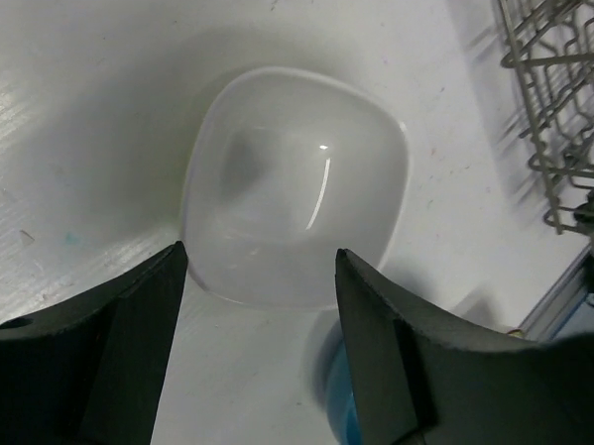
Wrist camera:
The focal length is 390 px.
(1) Point to the white squarish bowl.
Solution: [297, 192]
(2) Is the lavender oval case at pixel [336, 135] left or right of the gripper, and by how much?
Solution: This image doesn't seem to have a lavender oval case in it.
